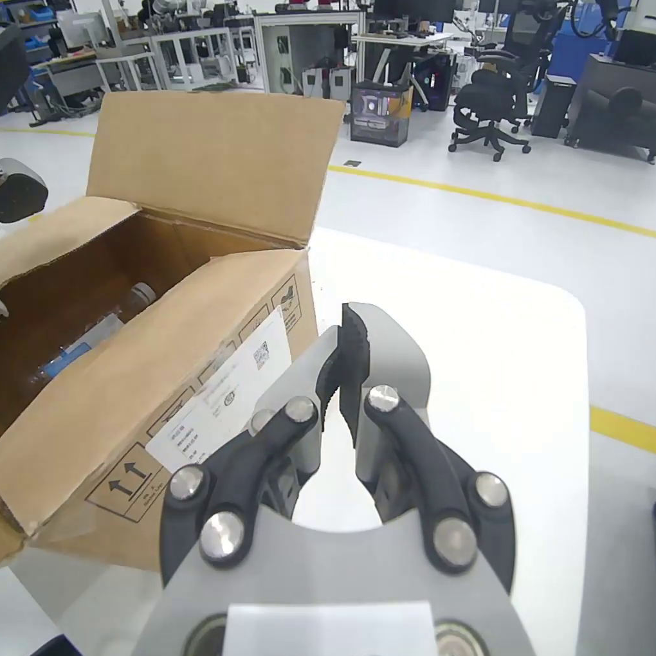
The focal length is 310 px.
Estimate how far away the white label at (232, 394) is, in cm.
21.4
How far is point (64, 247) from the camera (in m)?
0.26
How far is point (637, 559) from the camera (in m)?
0.69
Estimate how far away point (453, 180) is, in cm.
214.2
